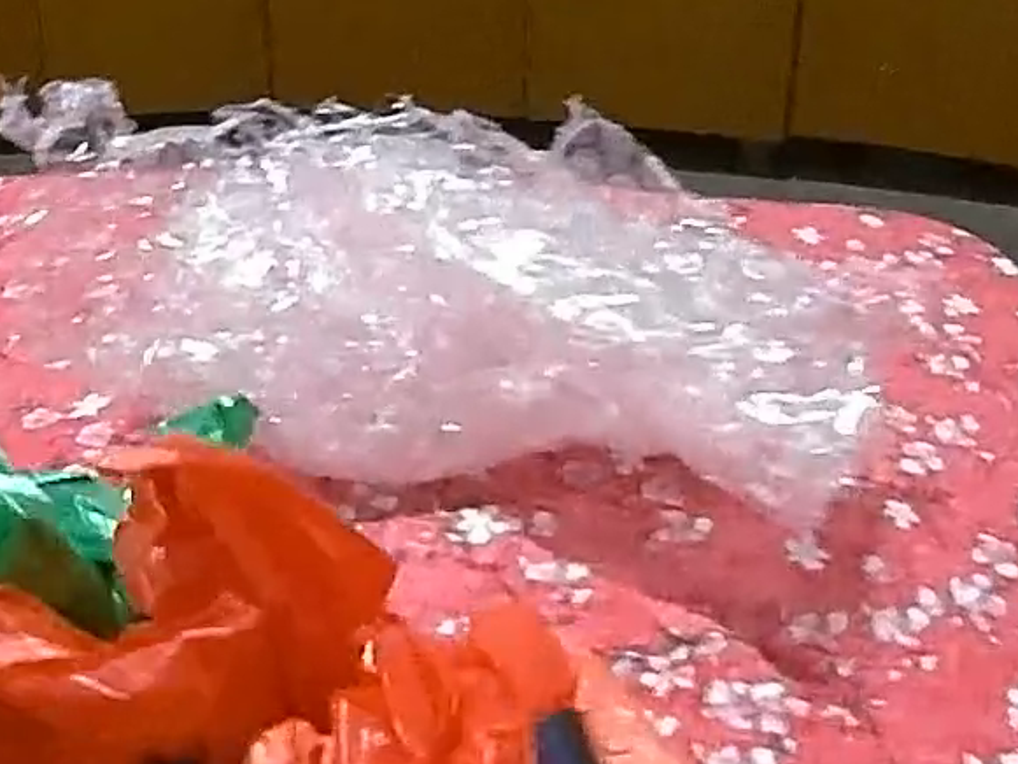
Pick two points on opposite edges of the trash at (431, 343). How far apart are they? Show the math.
Physical size ≈ 7.9 cm
Edges: (418, 482), (455, 115)
Size in pixels = √((455 − 418)² + (482 − 115)²) = 369 px
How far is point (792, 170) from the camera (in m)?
1.45
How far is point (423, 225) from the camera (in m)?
0.20
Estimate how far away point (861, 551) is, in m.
0.20
